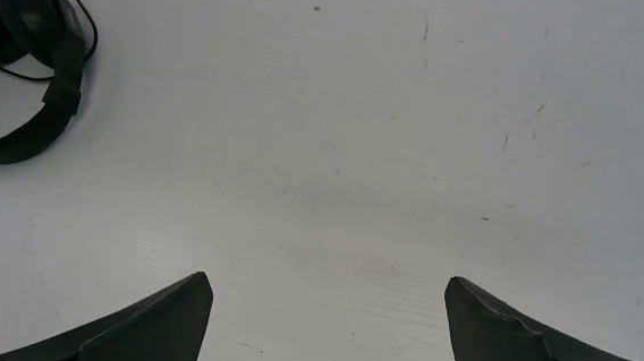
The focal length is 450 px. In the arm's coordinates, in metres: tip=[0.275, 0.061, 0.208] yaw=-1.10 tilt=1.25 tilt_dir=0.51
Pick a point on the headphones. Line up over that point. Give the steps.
Headphones: pixel (30, 18)
Where the gripper would land: (373, 351)
Error right in the image ≈ -0.303 m
Error up in the image ≈ 0.291 m
Image right, in the arm's axes = (cos(yaw), sin(yaw)) = (cos(-1.10), sin(-1.10)) = (0.454, -0.891)
Image up, in the arm's axes = (-sin(yaw), cos(yaw)) = (0.891, 0.454)
Move = error right × image right + error up × image up = -0.303 × (0.454, -0.891) + 0.291 × (0.891, 0.454) = (0.122, 0.402) m
Goal = tip + move = (0.275, 0.061) + (0.122, 0.402) = (0.397, 0.463) m
Length of the move = √(0.122² + 0.402²) = 0.420 m
Lined up to begin with (within 0.02 m)? 0.420 ≥ 0.02, so no
